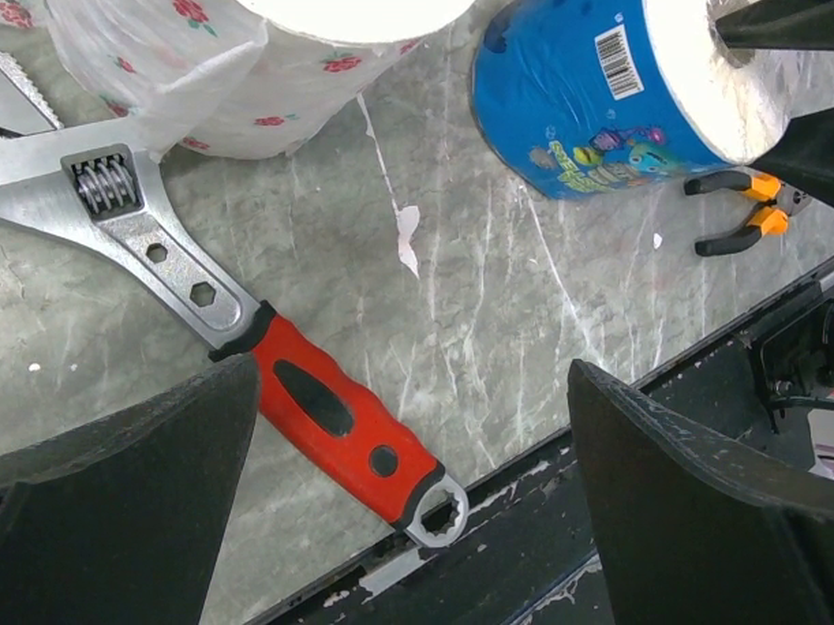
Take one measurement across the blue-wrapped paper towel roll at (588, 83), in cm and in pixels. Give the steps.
Physical size: about 14.3 cm
Edges: (474, 83), (796, 83)
Apparent size = 796 - 474 = 322 px
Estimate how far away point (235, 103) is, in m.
0.17
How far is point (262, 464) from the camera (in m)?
0.23
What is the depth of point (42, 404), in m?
0.19
